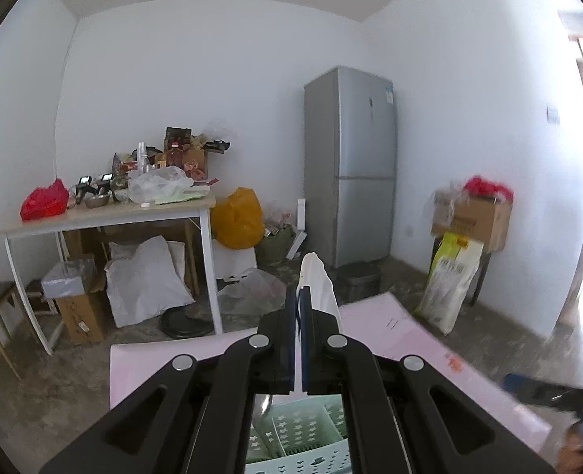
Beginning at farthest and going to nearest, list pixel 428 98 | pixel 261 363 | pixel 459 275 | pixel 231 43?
pixel 231 43 → pixel 428 98 → pixel 459 275 → pixel 261 363

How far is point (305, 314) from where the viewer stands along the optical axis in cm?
10.5

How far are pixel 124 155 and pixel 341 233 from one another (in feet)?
5.82

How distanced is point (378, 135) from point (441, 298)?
130.8cm

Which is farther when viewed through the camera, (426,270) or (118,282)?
(426,270)

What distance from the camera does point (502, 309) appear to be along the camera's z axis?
1.10 m

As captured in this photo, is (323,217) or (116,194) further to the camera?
(323,217)

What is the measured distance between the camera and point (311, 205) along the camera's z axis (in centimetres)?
212.4

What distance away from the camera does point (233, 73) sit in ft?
5.76

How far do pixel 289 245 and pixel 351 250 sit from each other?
20.91 inches

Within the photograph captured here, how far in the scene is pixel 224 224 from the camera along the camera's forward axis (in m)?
1.63

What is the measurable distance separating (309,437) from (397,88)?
2.34 metres

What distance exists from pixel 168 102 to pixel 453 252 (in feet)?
7.69

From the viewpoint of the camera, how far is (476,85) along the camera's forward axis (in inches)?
41.45

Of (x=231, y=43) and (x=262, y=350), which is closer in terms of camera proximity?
(x=262, y=350)

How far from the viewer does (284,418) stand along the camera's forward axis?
0.21 metres

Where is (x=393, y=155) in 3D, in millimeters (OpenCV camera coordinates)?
(855, -687, 1842)

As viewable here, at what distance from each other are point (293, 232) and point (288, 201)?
29.6 cm

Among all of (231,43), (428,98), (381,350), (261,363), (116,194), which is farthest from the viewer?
(231,43)

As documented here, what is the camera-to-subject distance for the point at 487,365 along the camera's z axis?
2.528 feet

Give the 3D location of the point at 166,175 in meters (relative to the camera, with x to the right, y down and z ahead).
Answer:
(-0.502, -0.243, 0.866)

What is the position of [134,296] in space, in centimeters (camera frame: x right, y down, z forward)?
(-91.1, 34.4, 117.6)

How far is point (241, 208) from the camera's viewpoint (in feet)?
5.66
